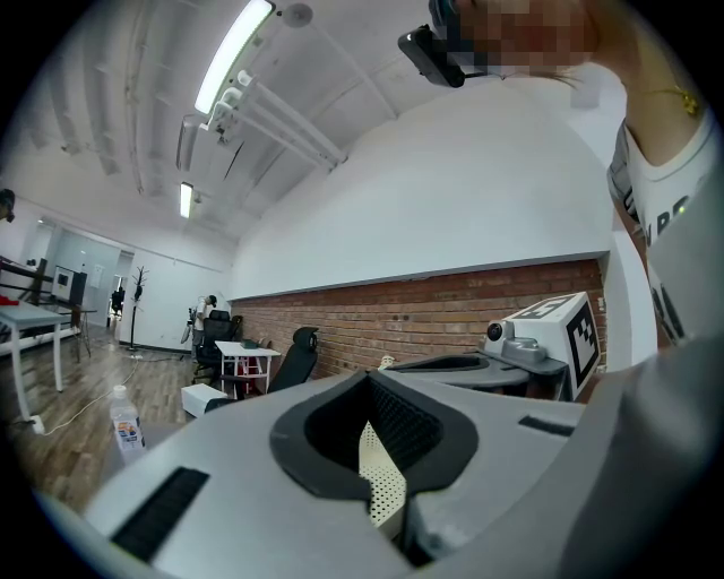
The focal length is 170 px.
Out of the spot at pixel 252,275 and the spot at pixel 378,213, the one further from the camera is the spot at pixel 252,275.
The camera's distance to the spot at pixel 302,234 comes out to 174 cm.
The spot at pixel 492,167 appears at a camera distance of 71 cm.
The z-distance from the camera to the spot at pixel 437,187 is 91 cm.
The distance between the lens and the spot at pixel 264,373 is 169 cm.
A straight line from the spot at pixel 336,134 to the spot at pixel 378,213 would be 140 cm long.
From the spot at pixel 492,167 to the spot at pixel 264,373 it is 269 cm.
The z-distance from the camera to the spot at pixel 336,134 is 158 cm.
